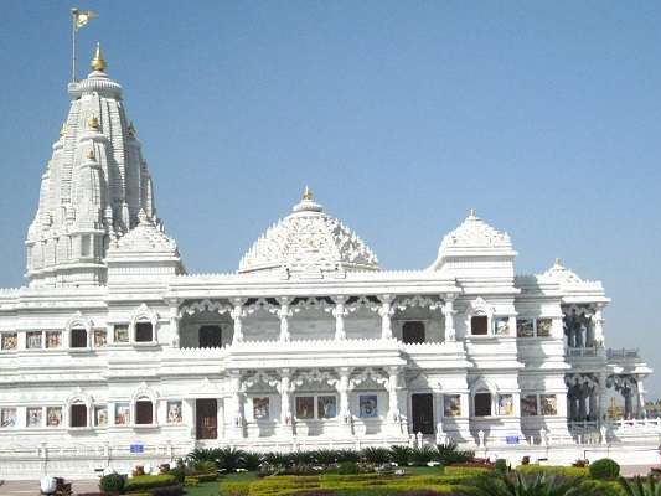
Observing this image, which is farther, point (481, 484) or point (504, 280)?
point (504, 280)

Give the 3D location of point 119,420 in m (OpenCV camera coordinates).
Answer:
(-10.90, 8.94, 63.60)

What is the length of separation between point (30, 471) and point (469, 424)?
23.2 m

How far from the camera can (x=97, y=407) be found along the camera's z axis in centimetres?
6492

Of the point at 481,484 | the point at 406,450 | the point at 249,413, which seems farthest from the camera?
the point at 249,413

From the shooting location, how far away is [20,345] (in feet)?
216

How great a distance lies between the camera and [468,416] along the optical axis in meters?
62.6

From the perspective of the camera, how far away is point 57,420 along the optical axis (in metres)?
65.1

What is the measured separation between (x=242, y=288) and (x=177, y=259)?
4.41 m

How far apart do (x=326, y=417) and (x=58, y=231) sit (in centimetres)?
2415

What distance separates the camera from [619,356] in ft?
229

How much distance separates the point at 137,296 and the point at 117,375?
4231 mm

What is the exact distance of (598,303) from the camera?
69072 mm

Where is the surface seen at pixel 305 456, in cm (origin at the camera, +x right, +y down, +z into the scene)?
(-97, 814, 4791)

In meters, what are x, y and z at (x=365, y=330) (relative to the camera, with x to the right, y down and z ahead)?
(1.86, 4.42, 65.87)

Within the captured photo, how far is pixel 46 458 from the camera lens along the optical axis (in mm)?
50604

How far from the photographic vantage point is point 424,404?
6305 cm

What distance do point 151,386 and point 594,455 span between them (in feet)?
77.2

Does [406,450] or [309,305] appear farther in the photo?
[309,305]

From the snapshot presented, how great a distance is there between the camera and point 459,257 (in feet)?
215

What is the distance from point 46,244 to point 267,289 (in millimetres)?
20010

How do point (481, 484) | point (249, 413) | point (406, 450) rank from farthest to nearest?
point (249, 413) → point (406, 450) → point (481, 484)
